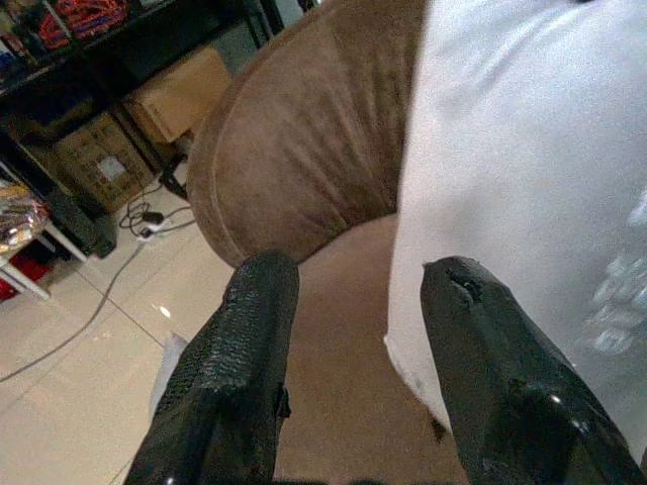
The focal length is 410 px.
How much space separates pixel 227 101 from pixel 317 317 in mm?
380

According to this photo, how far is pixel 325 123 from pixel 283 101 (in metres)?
0.076

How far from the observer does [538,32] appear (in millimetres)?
237

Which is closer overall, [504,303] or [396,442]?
[504,303]

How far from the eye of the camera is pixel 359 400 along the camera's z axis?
1.633ft

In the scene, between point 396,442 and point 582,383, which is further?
point 396,442

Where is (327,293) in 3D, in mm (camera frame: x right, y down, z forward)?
(0, 83, 652)

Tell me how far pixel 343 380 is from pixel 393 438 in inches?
3.71

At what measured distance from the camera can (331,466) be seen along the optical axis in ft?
1.539

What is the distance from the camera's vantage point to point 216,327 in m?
0.068

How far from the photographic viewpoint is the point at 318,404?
51.6cm

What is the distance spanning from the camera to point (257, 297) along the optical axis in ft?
0.239

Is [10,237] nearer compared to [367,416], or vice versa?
[367,416]

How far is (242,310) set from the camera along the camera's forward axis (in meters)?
0.070

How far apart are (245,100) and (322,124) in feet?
0.431

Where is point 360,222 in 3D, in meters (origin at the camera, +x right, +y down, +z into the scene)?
(0.063, -0.034, 0.777)

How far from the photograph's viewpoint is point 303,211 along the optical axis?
0.720 meters

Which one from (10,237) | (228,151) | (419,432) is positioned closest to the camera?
(419,432)

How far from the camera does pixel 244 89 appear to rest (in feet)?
2.200

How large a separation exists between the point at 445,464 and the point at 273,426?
428mm

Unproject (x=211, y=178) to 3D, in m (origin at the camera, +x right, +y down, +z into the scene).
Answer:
(-0.184, -0.100, 0.658)

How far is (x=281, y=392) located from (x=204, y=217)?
639 millimetres

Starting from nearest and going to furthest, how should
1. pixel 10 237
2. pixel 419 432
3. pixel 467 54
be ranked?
1. pixel 467 54
2. pixel 419 432
3. pixel 10 237
